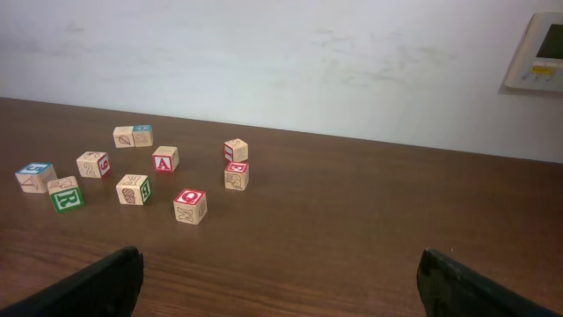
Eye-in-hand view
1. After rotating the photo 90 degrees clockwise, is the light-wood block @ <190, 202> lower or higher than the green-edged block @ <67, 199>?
lower
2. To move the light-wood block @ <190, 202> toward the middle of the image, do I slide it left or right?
right
